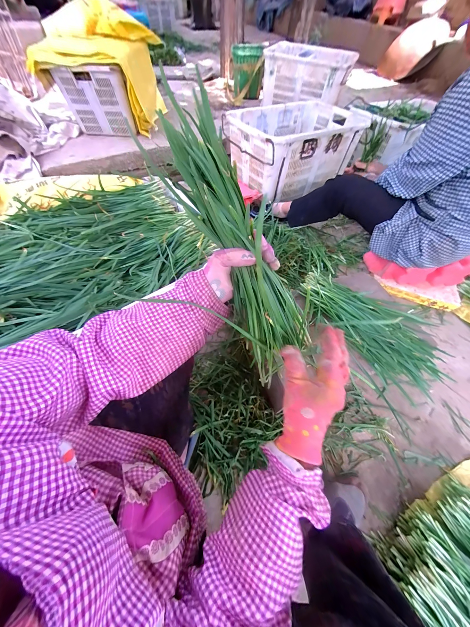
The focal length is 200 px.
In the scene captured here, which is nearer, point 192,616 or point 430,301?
point 192,616

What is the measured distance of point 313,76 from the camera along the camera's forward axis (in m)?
1.572

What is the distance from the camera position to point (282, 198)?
1.190 metres

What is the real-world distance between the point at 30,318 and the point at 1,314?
43 millimetres

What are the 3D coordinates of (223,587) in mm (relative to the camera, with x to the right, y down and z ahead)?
(-11, 272, 203)

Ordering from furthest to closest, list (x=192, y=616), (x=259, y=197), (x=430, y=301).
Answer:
1. (x=259, y=197)
2. (x=430, y=301)
3. (x=192, y=616)

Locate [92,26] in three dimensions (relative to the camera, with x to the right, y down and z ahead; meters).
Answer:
(-0.740, -1.494, 1.065)

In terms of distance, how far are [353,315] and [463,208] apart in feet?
1.536

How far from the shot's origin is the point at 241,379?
659 mm

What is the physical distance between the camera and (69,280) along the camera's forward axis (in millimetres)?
444

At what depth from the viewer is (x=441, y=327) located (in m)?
0.817

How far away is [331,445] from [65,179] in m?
1.118

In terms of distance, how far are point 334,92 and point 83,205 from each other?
208.6 cm

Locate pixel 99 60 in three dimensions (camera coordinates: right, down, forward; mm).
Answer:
(-664, -1237, 1003)

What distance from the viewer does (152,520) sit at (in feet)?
0.789

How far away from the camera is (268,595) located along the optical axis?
195mm

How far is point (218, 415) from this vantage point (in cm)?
60.2

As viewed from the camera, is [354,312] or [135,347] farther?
[354,312]

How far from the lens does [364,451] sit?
590mm

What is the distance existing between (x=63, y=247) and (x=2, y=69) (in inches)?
79.67

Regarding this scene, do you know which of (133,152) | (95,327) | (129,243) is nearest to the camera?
(95,327)

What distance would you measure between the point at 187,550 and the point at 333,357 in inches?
11.98
